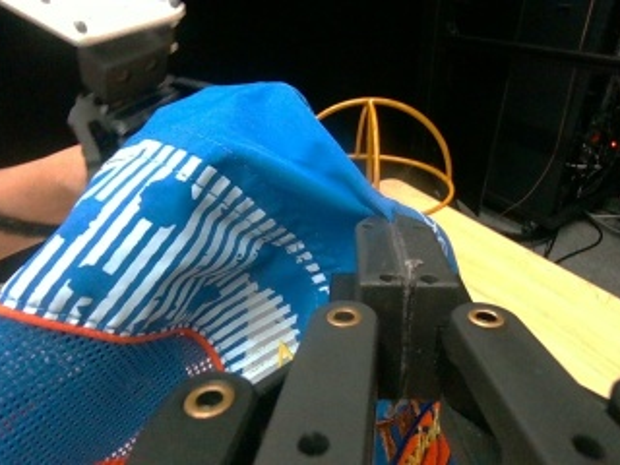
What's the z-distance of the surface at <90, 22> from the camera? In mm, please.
Around 224 millimetres.
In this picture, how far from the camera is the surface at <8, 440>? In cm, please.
Around 9.3 centimetres.
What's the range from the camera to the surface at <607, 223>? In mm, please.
Around 1801 millimetres.
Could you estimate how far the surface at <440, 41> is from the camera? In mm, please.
Around 1425 millimetres.
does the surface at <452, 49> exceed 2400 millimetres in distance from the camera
No.
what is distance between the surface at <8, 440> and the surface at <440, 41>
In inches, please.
Around 62.8 inches.
